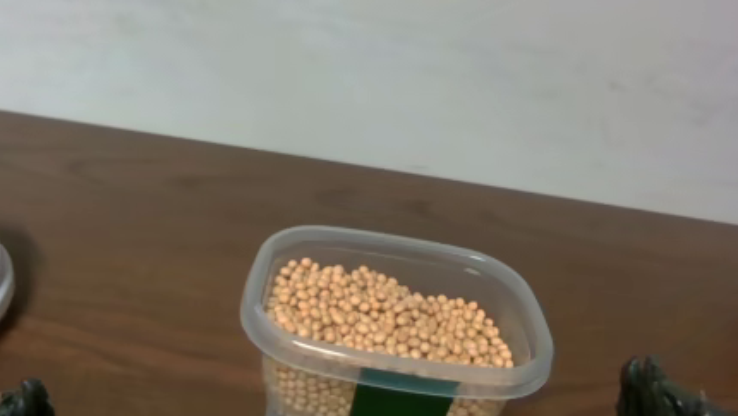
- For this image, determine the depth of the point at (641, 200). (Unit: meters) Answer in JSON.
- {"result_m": 0.67}
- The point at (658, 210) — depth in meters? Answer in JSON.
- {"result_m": 0.67}
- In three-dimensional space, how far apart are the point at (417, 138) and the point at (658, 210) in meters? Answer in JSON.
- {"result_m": 0.30}
